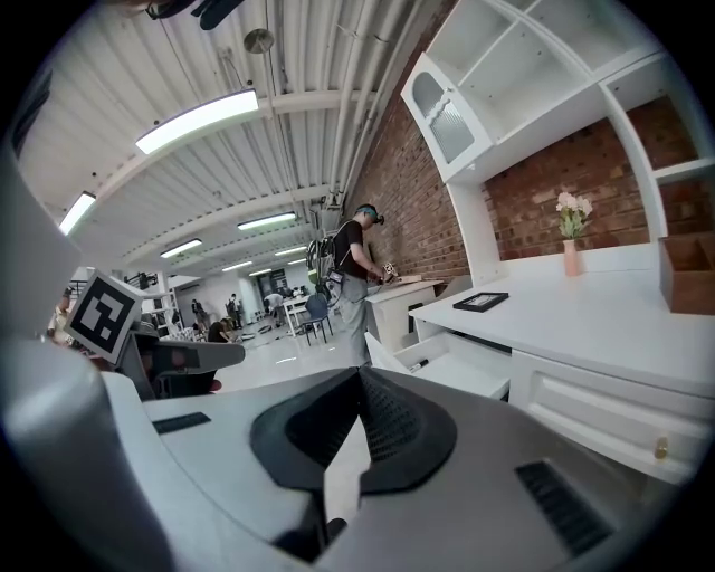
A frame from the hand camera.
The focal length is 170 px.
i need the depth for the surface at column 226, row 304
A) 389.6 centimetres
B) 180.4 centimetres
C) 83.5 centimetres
A
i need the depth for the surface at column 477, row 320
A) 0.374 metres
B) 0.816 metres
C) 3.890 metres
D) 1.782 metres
A
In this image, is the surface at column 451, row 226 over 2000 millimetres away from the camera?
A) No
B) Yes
A
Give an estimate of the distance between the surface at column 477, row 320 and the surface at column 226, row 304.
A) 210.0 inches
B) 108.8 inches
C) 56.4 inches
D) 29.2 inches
A
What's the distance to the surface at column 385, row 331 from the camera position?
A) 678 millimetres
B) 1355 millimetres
B
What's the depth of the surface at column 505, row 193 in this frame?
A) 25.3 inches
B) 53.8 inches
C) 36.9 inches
A
